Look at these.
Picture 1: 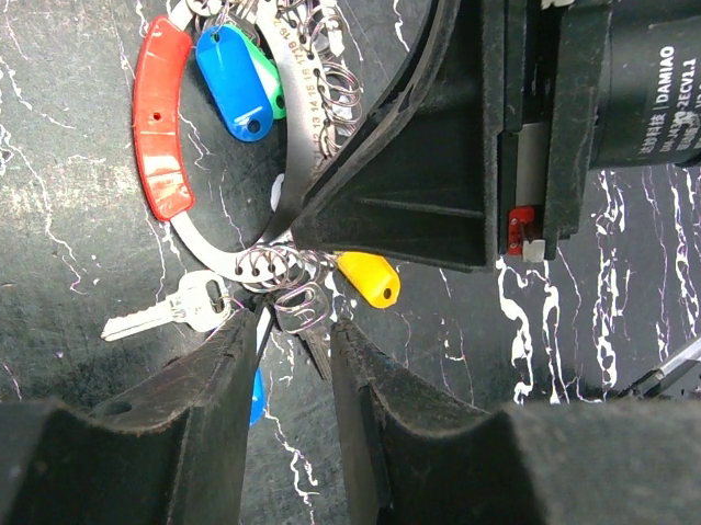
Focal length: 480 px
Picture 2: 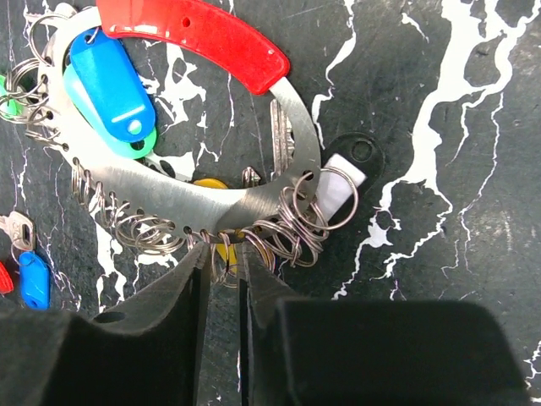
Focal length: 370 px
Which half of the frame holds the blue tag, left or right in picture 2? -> left
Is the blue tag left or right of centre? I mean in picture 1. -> left
